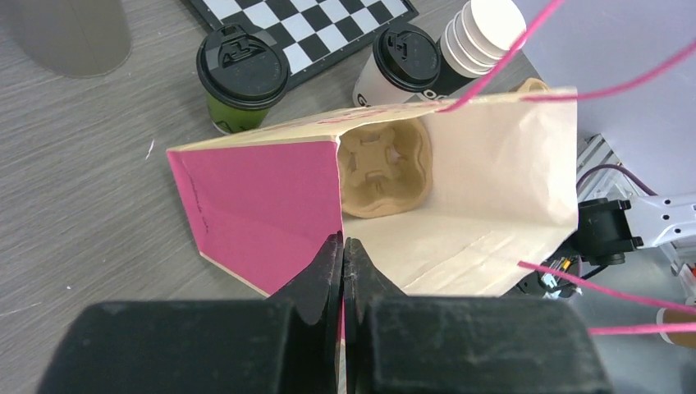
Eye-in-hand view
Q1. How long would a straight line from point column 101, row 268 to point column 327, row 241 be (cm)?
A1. 32.9cm

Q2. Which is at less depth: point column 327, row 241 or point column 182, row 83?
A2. point column 327, row 241

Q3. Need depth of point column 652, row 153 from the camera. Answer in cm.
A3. 68.1cm

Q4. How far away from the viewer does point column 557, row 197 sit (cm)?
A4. 28.5cm

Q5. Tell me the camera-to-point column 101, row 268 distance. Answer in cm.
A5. 35.3cm

